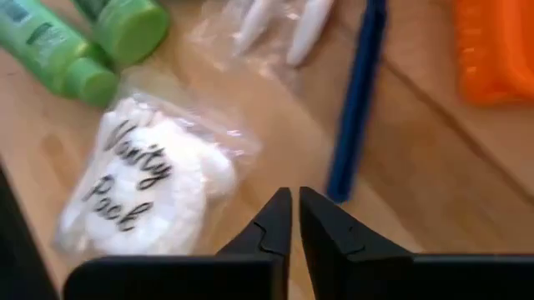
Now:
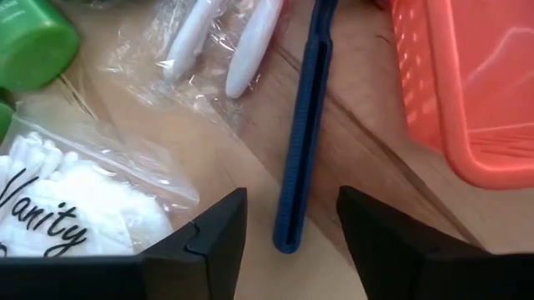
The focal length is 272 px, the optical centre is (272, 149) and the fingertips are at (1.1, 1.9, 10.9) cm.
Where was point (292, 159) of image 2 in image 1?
[346, 118]
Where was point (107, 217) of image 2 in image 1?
[186, 157]
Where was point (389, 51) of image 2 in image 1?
[444, 17]
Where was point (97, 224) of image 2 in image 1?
[178, 162]
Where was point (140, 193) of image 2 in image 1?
[212, 143]
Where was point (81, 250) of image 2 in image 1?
[165, 183]
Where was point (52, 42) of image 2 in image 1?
[150, 22]
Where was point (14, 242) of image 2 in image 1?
[118, 175]
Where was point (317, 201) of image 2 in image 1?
[368, 157]
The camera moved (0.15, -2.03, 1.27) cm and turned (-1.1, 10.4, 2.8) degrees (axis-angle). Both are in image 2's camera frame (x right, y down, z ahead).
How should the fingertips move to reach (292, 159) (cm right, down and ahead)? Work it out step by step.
Same point in image 1: (346, 118)
Lens distortion: small
Without the rotation = (346, 118) rotated by (1.1, -10.4, -2.8) degrees = (293, 111)
Shift in y = 111 - 159 = -48 px
Pixels from centre = 111 - 149 = -38 px
Depth = (focal length * move down - pixels from centre * move ahead) / shift = (272 * (-2.03) - (-38) * 1.27) / (-48) = (-552.16 - (-48.26)) / (-48) = -503.9 / (-48) = 10.5 cm
Right of the camera = (x - centre x) * depth / focal length = (292 - 272) * 10.5 / 272 = 0.8 cm
Down from the camera = (y - centre y) * depth / focal length = (159 - 149) * 10.5 / 272 = 0.4 cm
From the fingertips = (right, down, depth) - fingertips = (0.8, 0.4, 10.5) - (1.1, 1.9, 10.9) = (-0.3, -1.5, -0.4) cm
Would closing now pinch that exact spot? maybe
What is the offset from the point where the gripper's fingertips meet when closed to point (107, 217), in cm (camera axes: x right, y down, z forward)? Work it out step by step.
Same point in image 1: (186, 157)
Lens distortion: small
Without the rotation = (186, 157) rotated by (1.1, -10.4, -2.8) degrees = (128, 158)
Shift in y = 158 - 217 = -59 px
Pixels from centre = 158 - 149 = 9 px
Depth = (focal length * move down - pixels from centre * move ahead) / shift = (272 * (-2.03) - 9 * 1.27) / (-59) = (-552.16 - 11.43) / (-59) = -563.59 / (-59) = 9.6 cm
Right of the camera = (x - centre x) * depth / focal length = (107 - 272) * 9.6 / 272 = -5.8 cm
Down from the camera = (y - centre y) * depth / focal length = (217 - 149) * 9.6 / 272 = 2.4 cm
From the fingertips = (right, down, depth) - fingertips = (-5.8, 2.4, 9.6) - (1.1, 1.9, 10.9) = (-6.9, 0.5, -1.3) cm
Would closing now pinch that exact spot? no
